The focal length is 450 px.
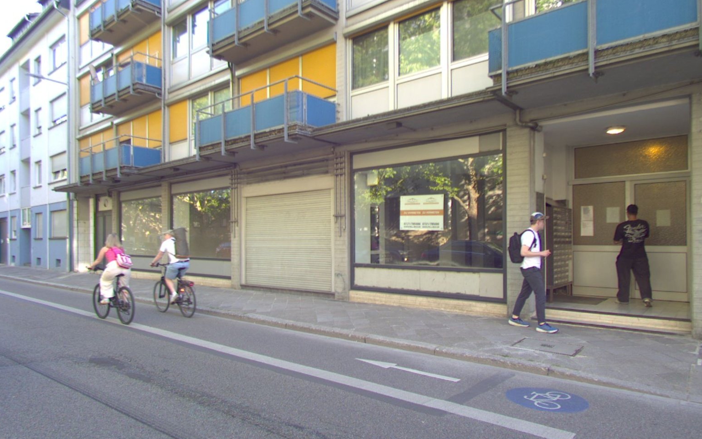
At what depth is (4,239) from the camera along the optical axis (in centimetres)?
2939

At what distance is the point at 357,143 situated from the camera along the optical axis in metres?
10.2

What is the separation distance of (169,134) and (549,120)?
40.4ft

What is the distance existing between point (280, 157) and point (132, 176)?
6.47m

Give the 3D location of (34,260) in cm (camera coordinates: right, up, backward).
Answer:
(-1755, -223, -2425)

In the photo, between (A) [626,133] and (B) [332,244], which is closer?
(A) [626,133]

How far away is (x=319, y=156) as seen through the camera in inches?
434

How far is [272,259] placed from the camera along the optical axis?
39.7 feet

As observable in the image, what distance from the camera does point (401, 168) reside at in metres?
10.0

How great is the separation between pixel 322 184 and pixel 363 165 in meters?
1.30

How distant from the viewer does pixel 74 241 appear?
20535mm

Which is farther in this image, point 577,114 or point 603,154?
point 603,154

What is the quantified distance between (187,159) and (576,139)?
9.94 metres

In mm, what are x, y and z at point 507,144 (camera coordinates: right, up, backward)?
(2773, 1293, -8329)

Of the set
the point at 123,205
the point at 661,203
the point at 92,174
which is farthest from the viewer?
the point at 123,205

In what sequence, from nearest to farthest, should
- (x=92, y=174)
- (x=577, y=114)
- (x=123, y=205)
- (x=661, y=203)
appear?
(x=577, y=114), (x=661, y=203), (x=92, y=174), (x=123, y=205)

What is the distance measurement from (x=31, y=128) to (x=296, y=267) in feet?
72.9

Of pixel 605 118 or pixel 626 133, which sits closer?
pixel 605 118

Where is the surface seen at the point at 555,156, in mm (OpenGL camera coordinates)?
(4300, 1285, -9865)

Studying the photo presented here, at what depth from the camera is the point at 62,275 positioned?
787 inches

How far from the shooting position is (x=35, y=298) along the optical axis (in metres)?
12.7

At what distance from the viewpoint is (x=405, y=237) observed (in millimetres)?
20687

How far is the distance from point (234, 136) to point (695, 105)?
8.79 metres
